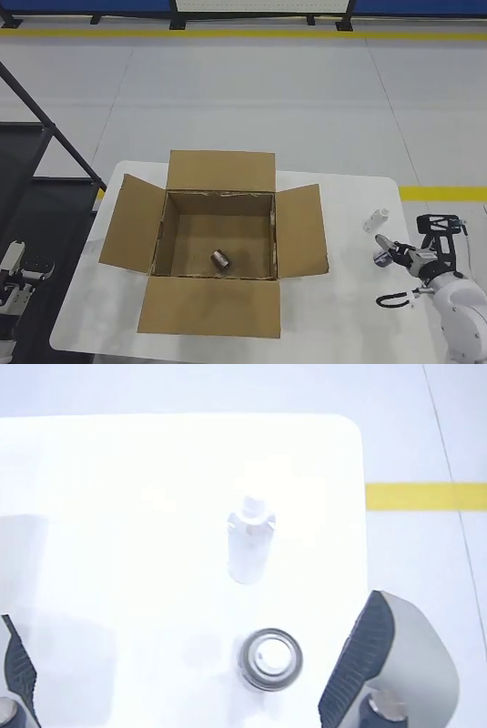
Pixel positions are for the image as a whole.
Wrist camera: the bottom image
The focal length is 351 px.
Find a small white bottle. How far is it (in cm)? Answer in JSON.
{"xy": [250, 546], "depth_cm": 28.3}
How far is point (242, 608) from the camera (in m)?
0.341
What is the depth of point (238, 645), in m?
0.331
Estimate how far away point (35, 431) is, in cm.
43.7
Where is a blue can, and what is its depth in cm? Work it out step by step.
Location: (272, 660)
Edges: (239, 660), (302, 660)
Span in the image = 302 - 239 = 63 px
True span: about 4.3 cm
Distance = focal length * true span / span in the image = 351 * 4.3 / 63 = 24.0 cm
